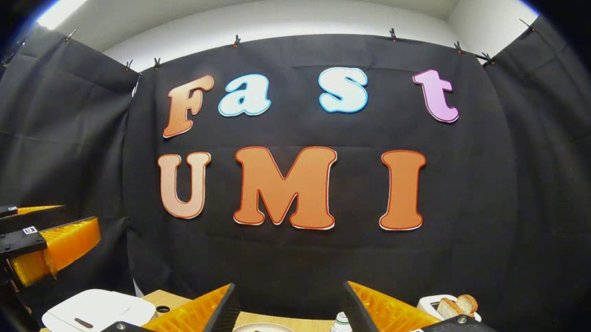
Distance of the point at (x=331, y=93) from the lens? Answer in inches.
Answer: 32.0in
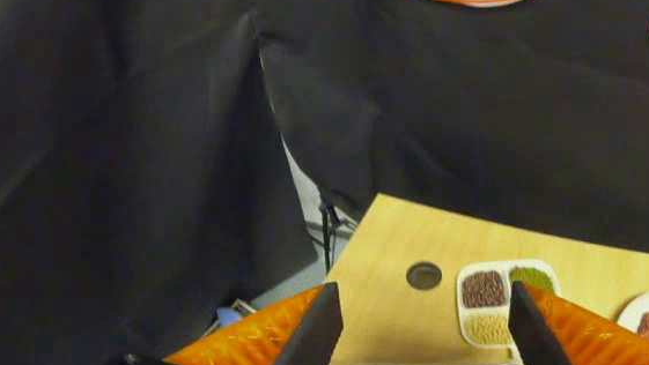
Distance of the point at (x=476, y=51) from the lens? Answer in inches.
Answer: 18.7in
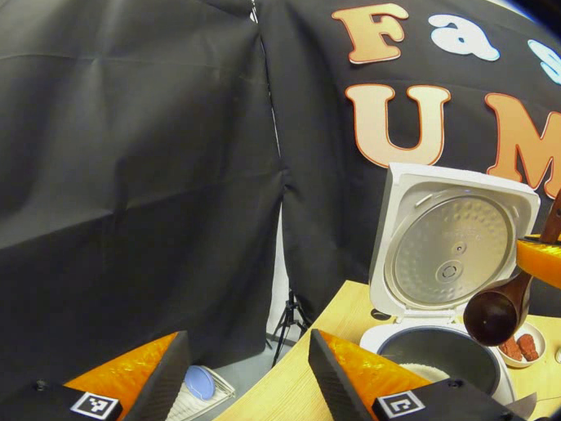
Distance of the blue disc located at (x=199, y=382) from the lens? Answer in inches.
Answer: 36.1in
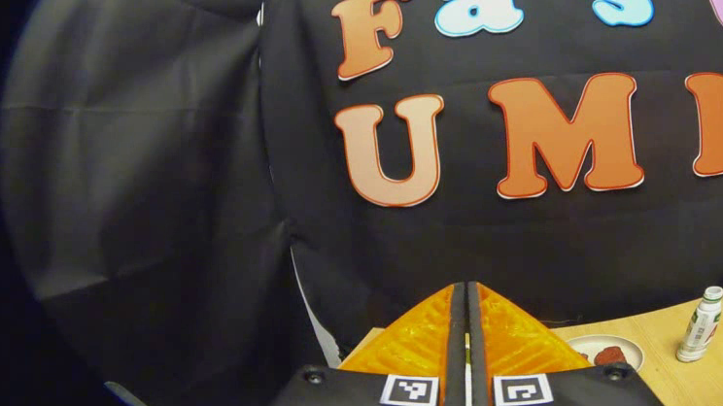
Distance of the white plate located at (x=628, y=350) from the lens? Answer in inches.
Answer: 15.5in
